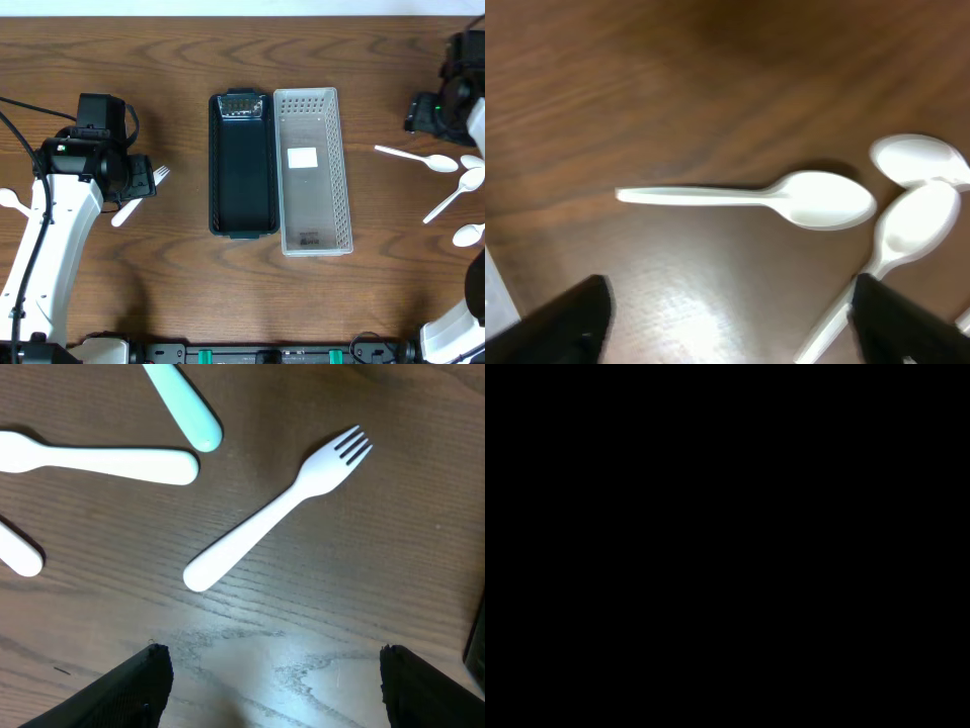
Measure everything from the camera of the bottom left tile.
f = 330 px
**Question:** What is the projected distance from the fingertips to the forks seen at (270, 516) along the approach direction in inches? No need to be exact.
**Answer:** 6 inches ahead.

